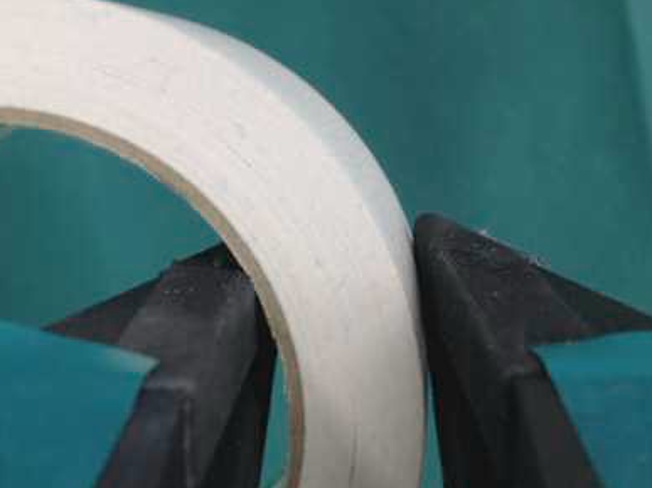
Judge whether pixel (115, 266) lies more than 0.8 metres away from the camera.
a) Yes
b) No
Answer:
b
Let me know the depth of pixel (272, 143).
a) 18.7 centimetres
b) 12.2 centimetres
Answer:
b
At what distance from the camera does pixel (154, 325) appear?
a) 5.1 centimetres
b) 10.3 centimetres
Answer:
b
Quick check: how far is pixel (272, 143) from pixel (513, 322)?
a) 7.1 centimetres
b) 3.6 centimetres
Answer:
b
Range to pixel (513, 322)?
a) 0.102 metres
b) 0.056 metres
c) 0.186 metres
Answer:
a
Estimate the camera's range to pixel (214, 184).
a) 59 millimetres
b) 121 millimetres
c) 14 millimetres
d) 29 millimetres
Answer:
b
